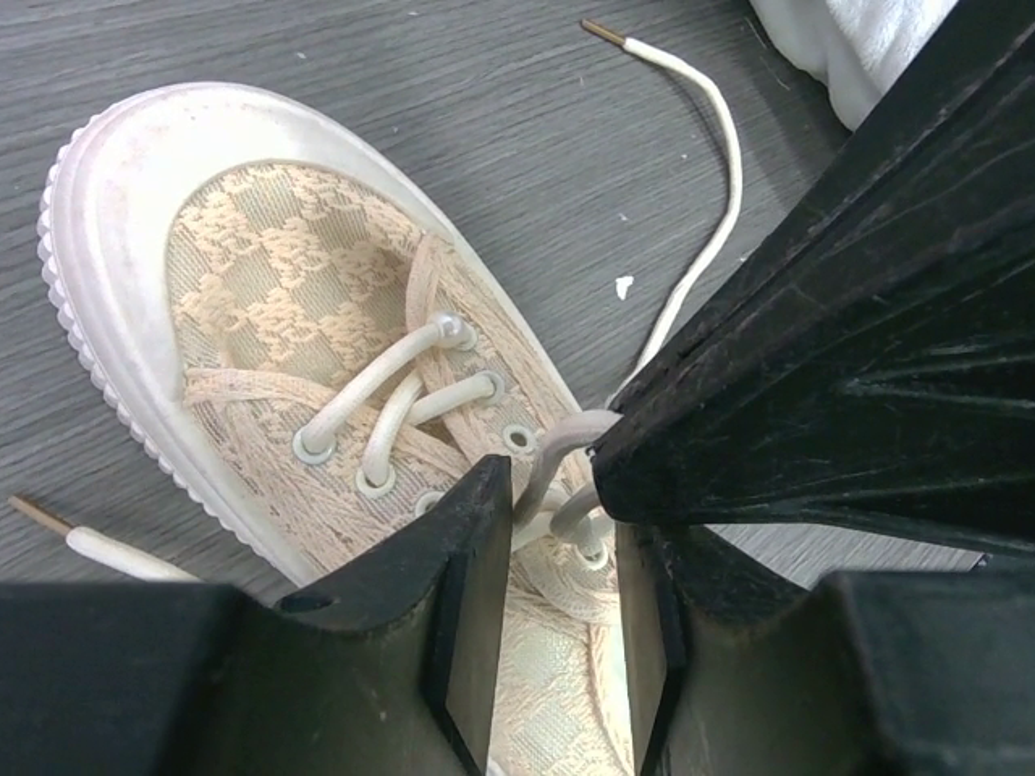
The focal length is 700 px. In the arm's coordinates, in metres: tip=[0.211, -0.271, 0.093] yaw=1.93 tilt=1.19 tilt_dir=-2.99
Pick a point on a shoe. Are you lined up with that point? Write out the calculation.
Shoe: at (308, 348)
Spot straight below the gripper: (560, 476)
Gap right in the picture ≈ -0.049 m
Gap up in the picture ≈ 0.032 m
Picture right, in the arm's axes = (cos(yaw), sin(yaw)) = (cos(1.93), sin(1.93)) = (-0.352, 0.936)
Picture up, in the arm's axes = (-sin(yaw), cos(yaw)) = (-0.936, -0.352)
Move = gap right · picture right + gap up · picture up = -0.049 · (-0.352, 0.936) + 0.032 · (-0.936, -0.352) = (-0.013, -0.057) m
New position = tip + move = (0.211, -0.271) + (-0.013, -0.057) = (0.198, -0.328) m
Distance to move = √((-0.013)² + (-0.057)²) = 0.058 m
Lined up (within 0.02 m)? 0.058 ≥ 0.02, so no
